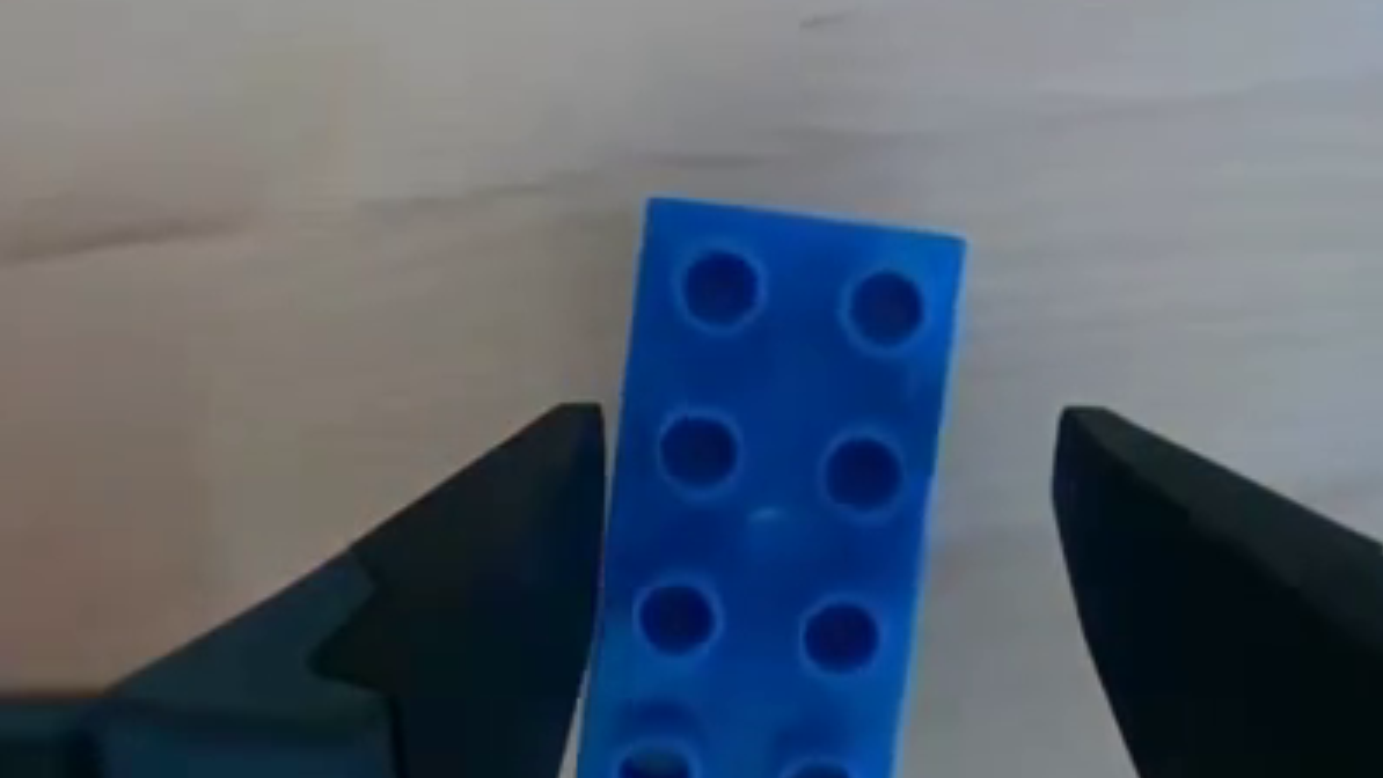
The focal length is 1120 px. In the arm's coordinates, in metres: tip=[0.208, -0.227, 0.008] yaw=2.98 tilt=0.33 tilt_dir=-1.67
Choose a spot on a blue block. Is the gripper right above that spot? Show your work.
Blue block: at (780, 526)
Going straight down, the gripper lands at: (846, 451)
Offset right in the picture ≈ -0.006 m
Offset up in the picture ≈ -0.006 m
Picture right, in the arm's axes = (cos(yaw), sin(yaw)) = (cos(2.98), sin(2.98)) = (-0.987, 0.161)
Picture up, in the arm's axes = (-sin(yaw), cos(yaw)) = (-0.161, -0.987)
Move = offset right × picture right + offset up × picture up = -0.006 × (-0.987, 0.161) + (-0.006) × (-0.161, -0.987) = (0.007, 0.005) m
Goal = tip + move = (0.208, -0.227) + (0.007, 0.005) = (0.215, -0.222) m
Distance to move = √(0.007² + 0.005²) = 0.009 m
Lined up (within 0.02 m)? 0.009 < 0.02, so yes
